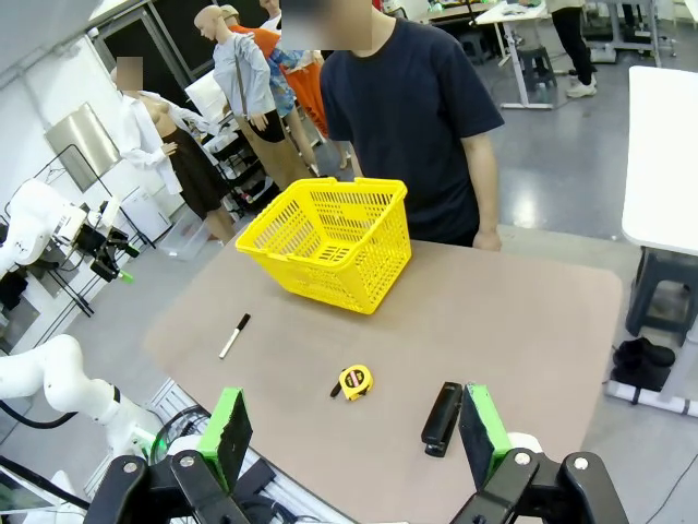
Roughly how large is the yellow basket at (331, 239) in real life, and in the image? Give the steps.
True size: about 37.7 cm
Opposite edges: (261, 212), (410, 255)
Size in the image = sqrt((410 - 261)^2 + (255 - 212)^2) = 155 px
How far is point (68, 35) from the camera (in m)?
2.70
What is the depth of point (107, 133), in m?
3.45
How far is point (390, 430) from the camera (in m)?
0.62
